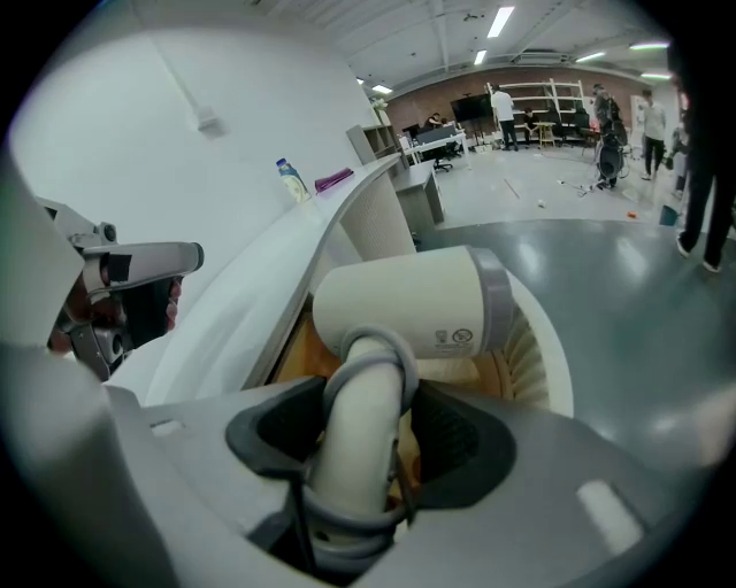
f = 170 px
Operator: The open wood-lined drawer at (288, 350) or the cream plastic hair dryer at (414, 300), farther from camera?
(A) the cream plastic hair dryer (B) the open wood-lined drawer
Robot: B
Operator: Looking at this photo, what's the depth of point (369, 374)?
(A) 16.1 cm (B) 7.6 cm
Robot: B
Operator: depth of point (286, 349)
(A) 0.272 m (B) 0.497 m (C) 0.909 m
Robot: A
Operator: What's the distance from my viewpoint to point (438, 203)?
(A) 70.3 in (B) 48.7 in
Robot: A
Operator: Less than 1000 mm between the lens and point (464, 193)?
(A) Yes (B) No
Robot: B
